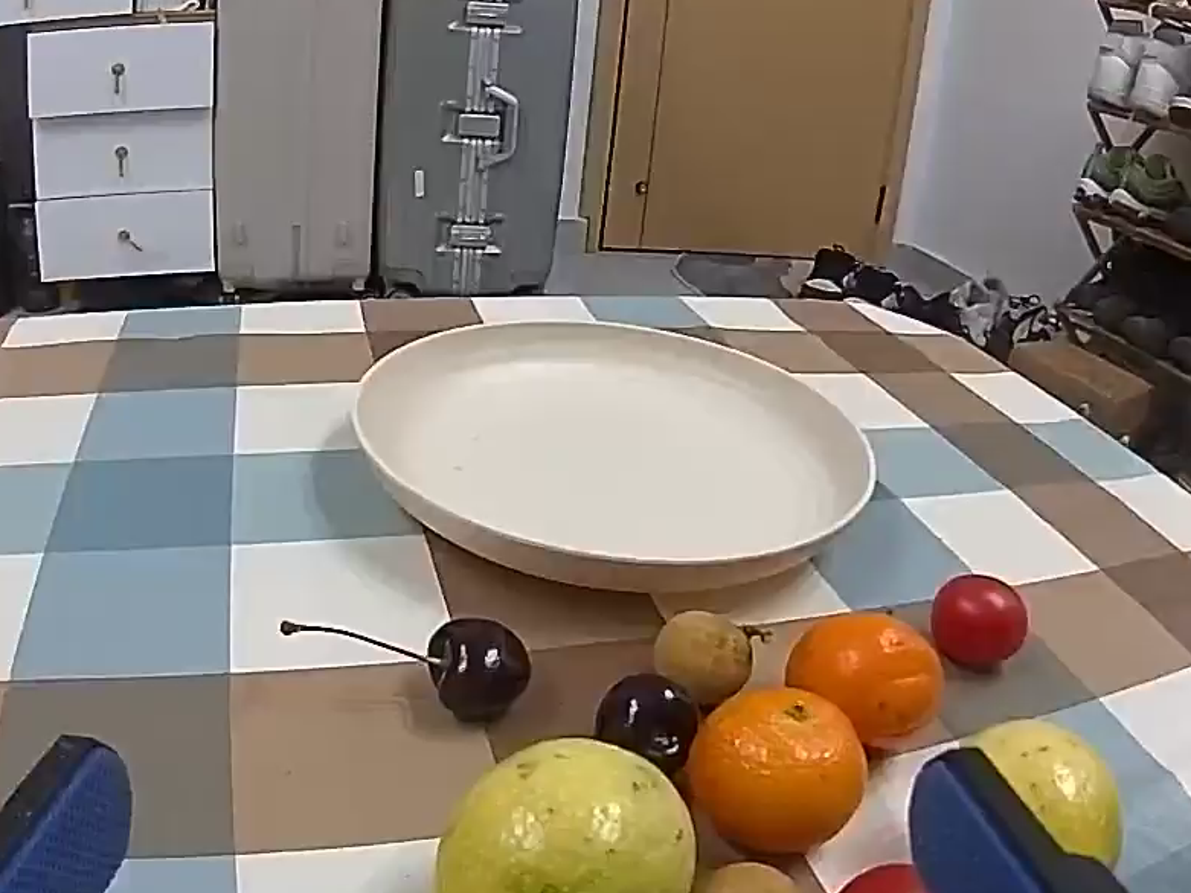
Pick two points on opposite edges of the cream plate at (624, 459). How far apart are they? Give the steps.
Physical span ≈ 22.1 cm
Edges: (363, 448), (874, 464)
Span in pixels = √((874 − 363)² + (464 − 448)²) = 511 px
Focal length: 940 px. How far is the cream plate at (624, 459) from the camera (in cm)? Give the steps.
Depth = focal length × physical span ÷ span in pixels = 940 × 22.1 ÷ 511 = 40.7 cm
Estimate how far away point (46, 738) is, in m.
0.248
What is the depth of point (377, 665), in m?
0.297
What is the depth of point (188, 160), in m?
1.778
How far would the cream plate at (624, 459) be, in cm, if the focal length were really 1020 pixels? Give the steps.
Depth = focal length × physical span ÷ span in pixels = 1020 × 22.1 ÷ 511 = 44.1 cm
